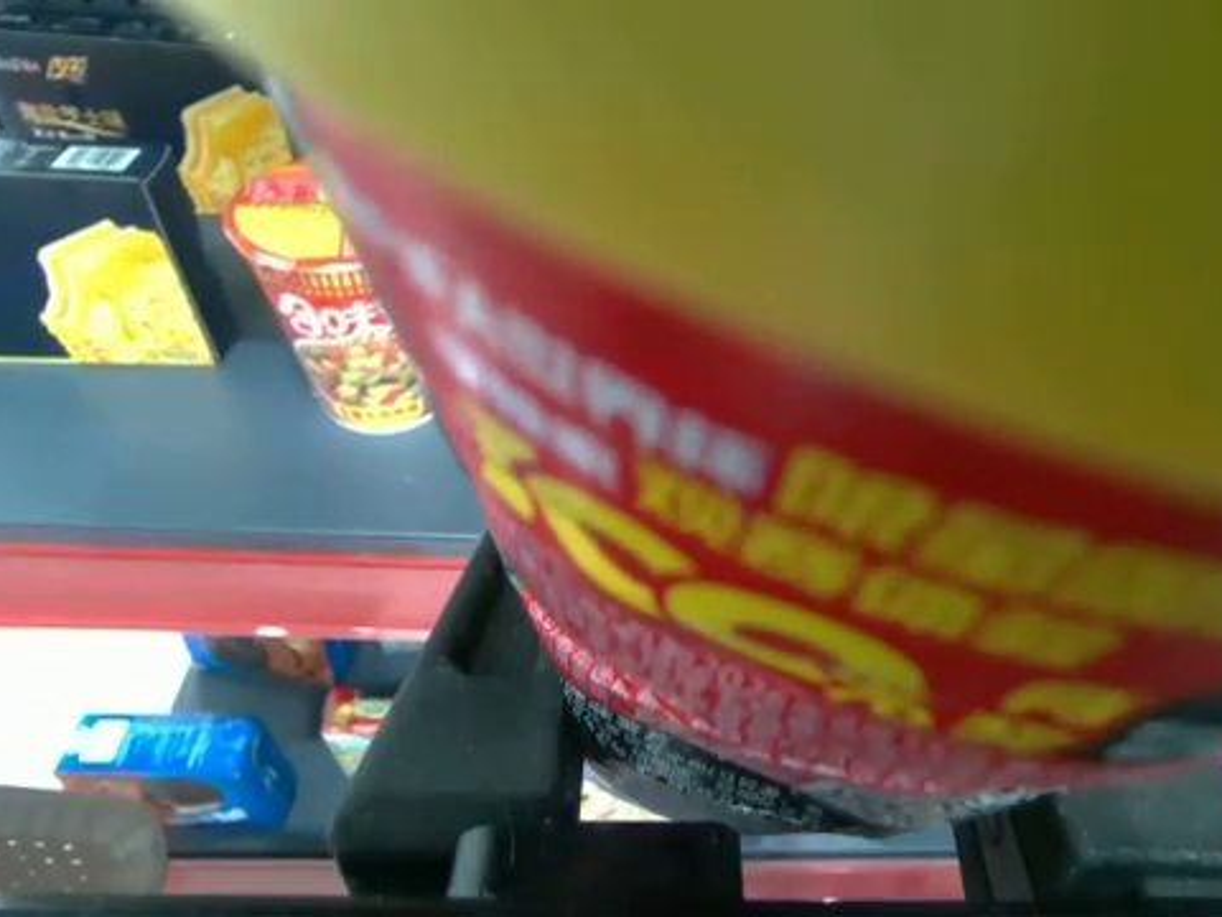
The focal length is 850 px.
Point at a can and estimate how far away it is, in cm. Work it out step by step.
Location: (281, 225)
Edge pixels: (256, 179), (393, 432)
Apparent span = √((393 − 256)² + (432 − 179)²) = 288 px
Physical span ≈ 12.0 cm
Depth = focal length × physical span ÷ apparent span = 850 × 12.0 ÷ 288 = 35.4 cm
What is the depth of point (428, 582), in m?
0.362
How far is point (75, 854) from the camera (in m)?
0.313
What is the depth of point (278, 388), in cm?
41.1
